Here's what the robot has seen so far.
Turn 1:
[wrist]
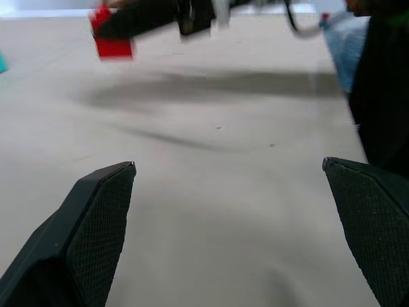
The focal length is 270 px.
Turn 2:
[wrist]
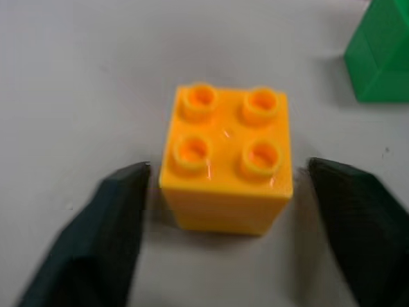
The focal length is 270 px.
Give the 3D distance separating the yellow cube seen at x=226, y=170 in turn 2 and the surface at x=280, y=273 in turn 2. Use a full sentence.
The distance from the yellow cube seen at x=226, y=170 in turn 2 to the surface at x=280, y=273 in turn 2 is 40 millimeters.
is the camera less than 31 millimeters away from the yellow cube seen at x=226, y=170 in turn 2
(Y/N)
N
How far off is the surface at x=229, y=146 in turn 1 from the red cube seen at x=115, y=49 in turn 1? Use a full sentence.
A straight line from the red cube seen at x=115, y=49 in turn 1 to the surface at x=229, y=146 in turn 1 would be 137 millimeters long.
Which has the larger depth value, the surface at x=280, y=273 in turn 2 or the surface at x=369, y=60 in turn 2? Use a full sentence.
Seen from the camera, of the surface at x=280, y=273 in turn 2 and the surface at x=369, y=60 in turn 2 the further one is the surface at x=369, y=60 in turn 2.
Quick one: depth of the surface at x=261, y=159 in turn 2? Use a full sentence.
The surface at x=261, y=159 in turn 2 lies at roughly 73 millimeters from the camera.
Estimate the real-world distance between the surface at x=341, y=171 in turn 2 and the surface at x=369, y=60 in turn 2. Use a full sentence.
Between the surface at x=341, y=171 in turn 2 and the surface at x=369, y=60 in turn 2, the distance is 56 millimeters.
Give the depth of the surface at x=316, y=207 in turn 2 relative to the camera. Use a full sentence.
The surface at x=316, y=207 in turn 2 has a depth from the camera of 94 millimeters.
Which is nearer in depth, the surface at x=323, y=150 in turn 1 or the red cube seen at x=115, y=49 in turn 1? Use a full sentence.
Of the surface at x=323, y=150 in turn 1 and the red cube seen at x=115, y=49 in turn 1, the lower depth value goes to the surface at x=323, y=150 in turn 1.
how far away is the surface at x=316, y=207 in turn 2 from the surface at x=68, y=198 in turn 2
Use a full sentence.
Between the surface at x=68, y=198 in turn 2 and the surface at x=316, y=207 in turn 2, the distance is 85 millimeters.
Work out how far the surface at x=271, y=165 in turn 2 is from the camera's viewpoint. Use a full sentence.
The surface at x=271, y=165 in turn 2 has a depth from the camera of 69 millimeters.
